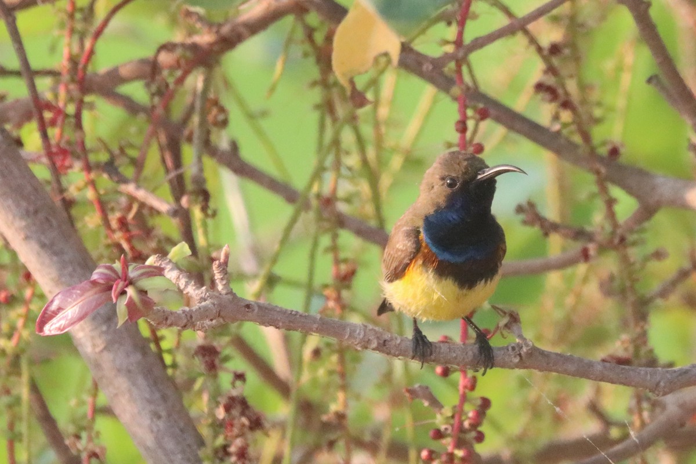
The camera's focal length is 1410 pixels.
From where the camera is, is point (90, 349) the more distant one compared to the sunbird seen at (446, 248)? No.
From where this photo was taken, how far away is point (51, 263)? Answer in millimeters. That's 420 millimeters.
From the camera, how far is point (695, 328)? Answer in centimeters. 64.1 centimeters.
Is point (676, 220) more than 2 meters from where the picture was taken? No.
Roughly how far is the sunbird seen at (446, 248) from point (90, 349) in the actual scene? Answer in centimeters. approx 13.7 centimeters
